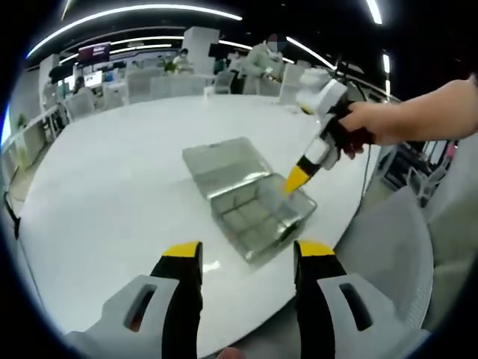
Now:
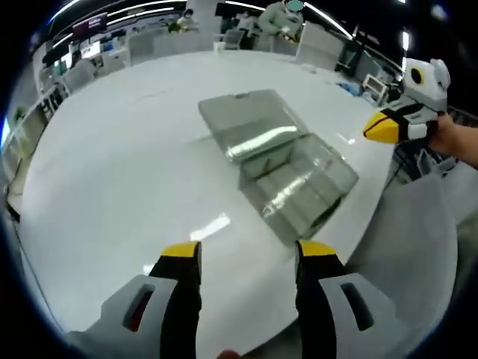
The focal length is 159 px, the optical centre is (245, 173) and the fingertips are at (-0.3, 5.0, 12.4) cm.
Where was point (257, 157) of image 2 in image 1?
[226, 194]
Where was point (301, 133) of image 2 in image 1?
[266, 174]
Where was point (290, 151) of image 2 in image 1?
[257, 189]
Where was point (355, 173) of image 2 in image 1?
[313, 203]
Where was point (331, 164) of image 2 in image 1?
[293, 198]
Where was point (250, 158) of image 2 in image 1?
[220, 196]
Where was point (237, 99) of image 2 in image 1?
[211, 148]
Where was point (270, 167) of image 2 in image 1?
[239, 202]
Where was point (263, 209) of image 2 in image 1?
[231, 237]
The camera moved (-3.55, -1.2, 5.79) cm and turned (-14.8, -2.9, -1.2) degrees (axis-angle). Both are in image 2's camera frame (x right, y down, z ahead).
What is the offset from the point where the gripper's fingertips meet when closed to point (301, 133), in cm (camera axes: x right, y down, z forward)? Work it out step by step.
In image 1: (266, 174)
Lens distortion: too large to triangulate
Depth ≈ 27.0 cm
Right of the camera ≈ 10.1 cm
Down from the camera ≈ -7.3 cm
From the fingertips = (right, down, depth) − fingertips = (10.1, -7.3, 27.0) − (-0.3, 5.0, 12.4) = (10.4, -12.3, 14.6) cm
Between the fingers? no
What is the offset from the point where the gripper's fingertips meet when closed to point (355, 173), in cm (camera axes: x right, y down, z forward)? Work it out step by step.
In image 1: (313, 203)
Lens distortion: too large to triangulate
Depth ≈ 21.5 cm
Right of the camera ≈ 17.8 cm
Down from the camera ≈ -0.1 cm
From the fingertips = (right, down, depth) − fingertips = (17.8, -0.1, 21.5) − (-0.3, 5.0, 12.4) = (18.1, -5.1, 9.1) cm
Between the fingers? no
